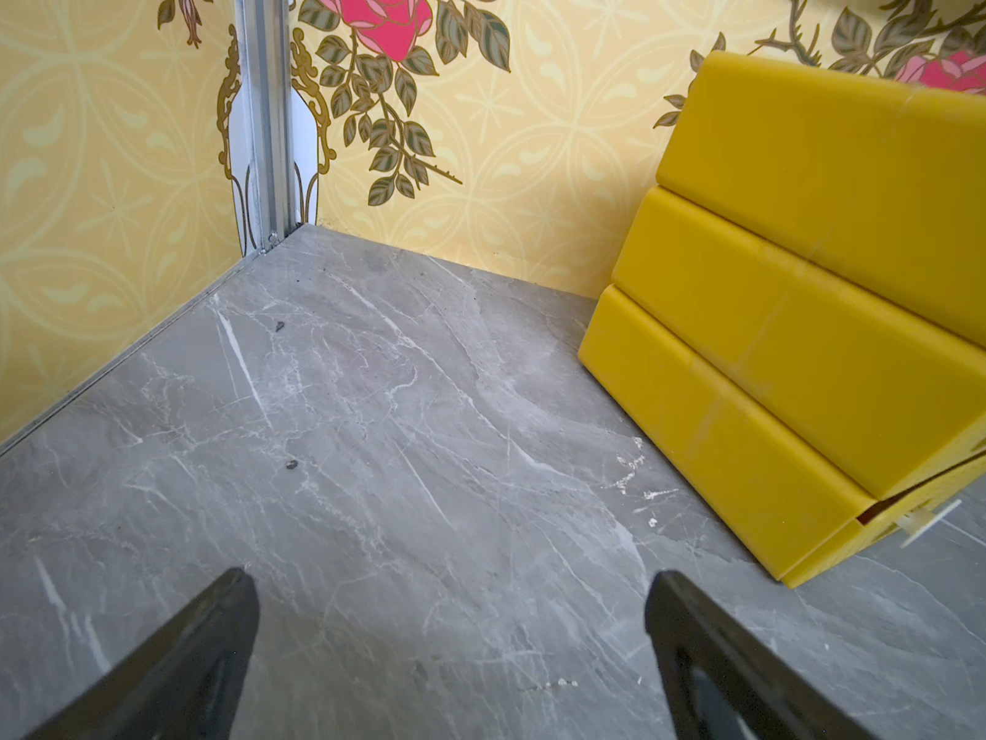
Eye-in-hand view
**Question:** The pulled-out yellow plastic drawer at (896, 396): nearer than 40cm to the end effector's fingertips? (Y/N)
**Answer:** Y

